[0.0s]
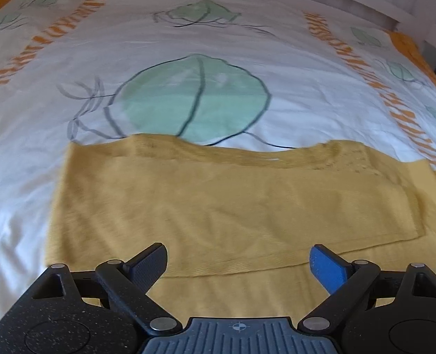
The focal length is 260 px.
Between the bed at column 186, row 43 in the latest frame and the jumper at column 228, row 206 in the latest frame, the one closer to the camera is the jumper.
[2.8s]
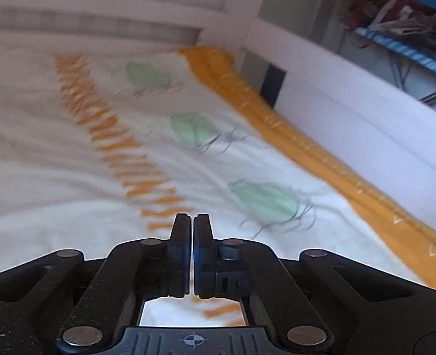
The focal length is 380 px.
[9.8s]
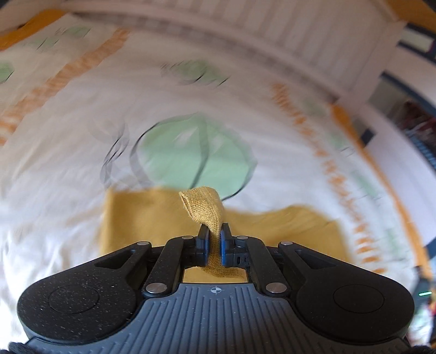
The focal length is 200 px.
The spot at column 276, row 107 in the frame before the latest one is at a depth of 110.2 cm.
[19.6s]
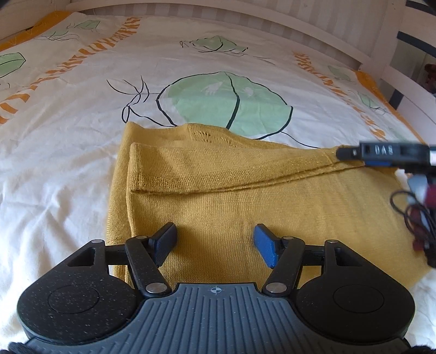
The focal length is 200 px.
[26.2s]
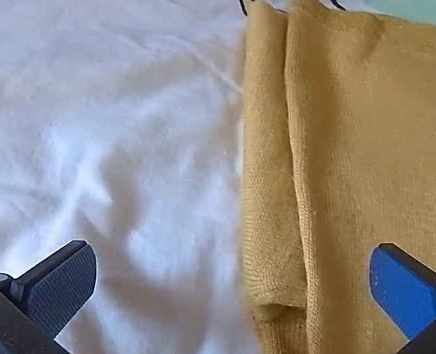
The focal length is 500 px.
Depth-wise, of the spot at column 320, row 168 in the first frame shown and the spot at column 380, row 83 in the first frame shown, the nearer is the spot at column 320, row 168 in the first frame shown.
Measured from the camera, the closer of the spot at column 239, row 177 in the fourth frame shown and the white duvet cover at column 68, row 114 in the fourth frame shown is the spot at column 239, row 177 in the fourth frame shown.
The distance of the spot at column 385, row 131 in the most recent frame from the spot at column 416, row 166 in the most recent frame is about 2.0 cm.
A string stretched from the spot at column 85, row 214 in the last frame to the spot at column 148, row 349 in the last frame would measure 4.9 cm.
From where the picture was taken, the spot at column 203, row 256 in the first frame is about 19.1 cm away.
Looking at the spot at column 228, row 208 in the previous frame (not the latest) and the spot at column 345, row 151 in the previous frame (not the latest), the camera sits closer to the spot at column 228, row 208 in the previous frame (not the latest).
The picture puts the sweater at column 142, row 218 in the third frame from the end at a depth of 24.2 cm.
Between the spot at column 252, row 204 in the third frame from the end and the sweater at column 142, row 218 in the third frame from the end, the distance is 18.1 cm.
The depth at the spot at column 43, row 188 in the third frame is 20.4 cm.
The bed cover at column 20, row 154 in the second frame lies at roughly 59.8 cm from the camera.
